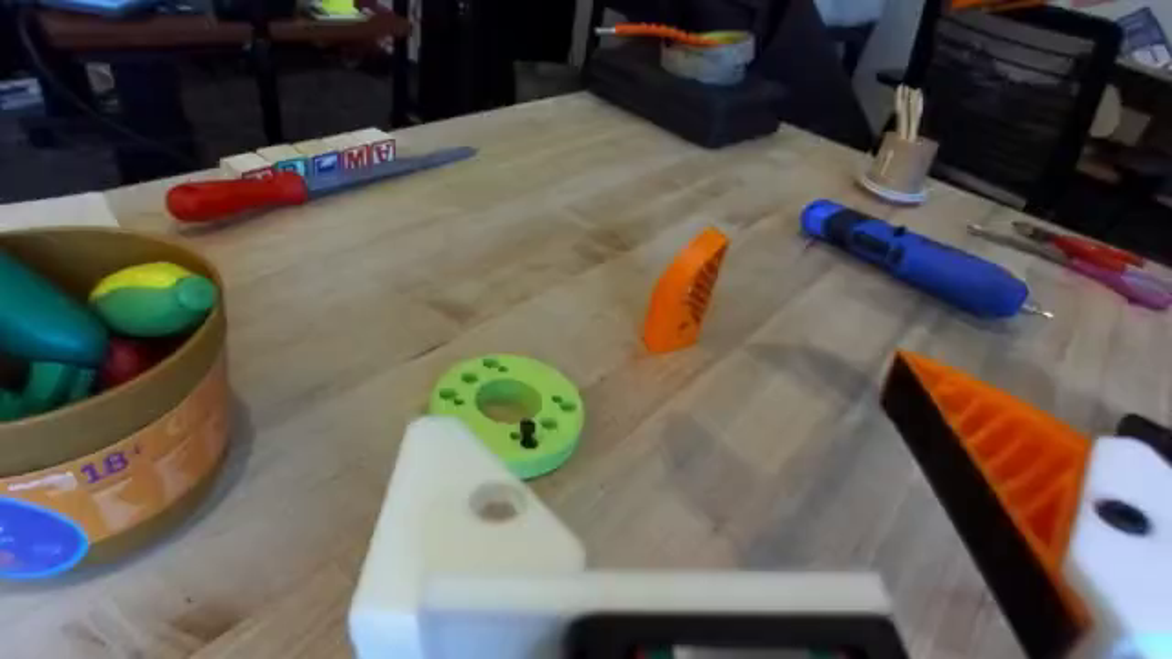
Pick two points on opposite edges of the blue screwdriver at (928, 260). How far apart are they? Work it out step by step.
True size ~ 4.1 cm
Endpoints: (917, 286), (937, 243)
Size in pixels = sqrt((937 - 917)**2 + (286 - 243)**2) = 47 px
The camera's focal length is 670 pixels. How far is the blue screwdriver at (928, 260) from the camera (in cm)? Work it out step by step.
Depth = focal length * true size / size in pixels = 670 * 4.1 / 47 = 58.4 cm
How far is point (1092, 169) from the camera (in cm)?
166.6
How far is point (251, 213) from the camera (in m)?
0.54
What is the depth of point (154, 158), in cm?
135.8
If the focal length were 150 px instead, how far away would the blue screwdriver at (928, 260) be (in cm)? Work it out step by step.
Depth = focal length * true size / size in pixels = 150 * 4.1 / 47 = 13.1 cm
